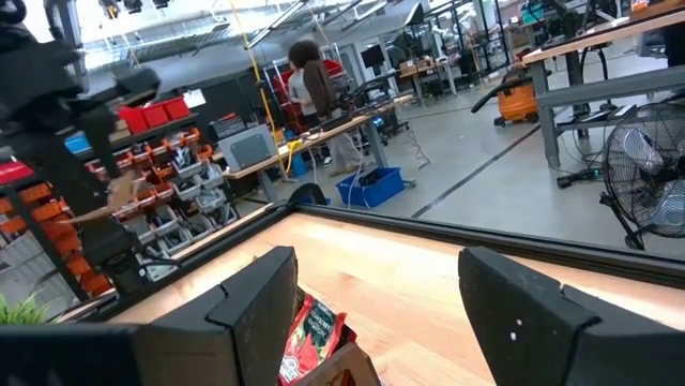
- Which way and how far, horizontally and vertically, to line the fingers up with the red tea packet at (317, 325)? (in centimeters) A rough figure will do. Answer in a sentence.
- The offset is 3 cm left and 15 cm down.
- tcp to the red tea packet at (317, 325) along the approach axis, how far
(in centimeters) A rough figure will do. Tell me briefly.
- Close to 15 cm.
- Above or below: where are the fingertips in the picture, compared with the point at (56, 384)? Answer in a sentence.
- The fingertips appear above the point at (56, 384) in the picture.
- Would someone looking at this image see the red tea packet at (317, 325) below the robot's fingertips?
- Yes.
